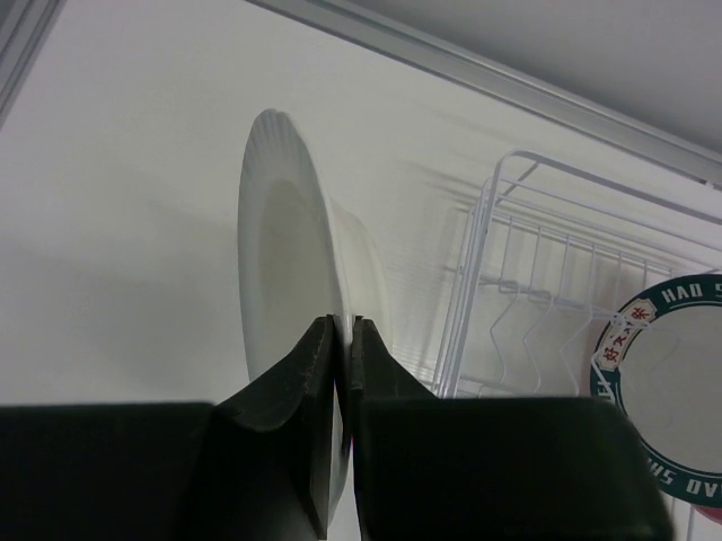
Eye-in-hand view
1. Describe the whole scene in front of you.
Your black gripper is holding a white dish on its edge above a white surface. To the right is a white wire rack, with a round plate that has a dark green lettered rim. A pale metal rail runs along the far side of the surface.
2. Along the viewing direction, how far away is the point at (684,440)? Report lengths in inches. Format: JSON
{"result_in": 14.4}
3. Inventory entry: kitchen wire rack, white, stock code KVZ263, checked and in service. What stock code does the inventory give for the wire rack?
KVZ263
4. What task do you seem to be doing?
I seem to be putting a dish into a rack or taking one out.
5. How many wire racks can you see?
One wire rack
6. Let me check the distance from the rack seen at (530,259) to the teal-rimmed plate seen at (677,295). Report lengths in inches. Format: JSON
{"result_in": 5.1}
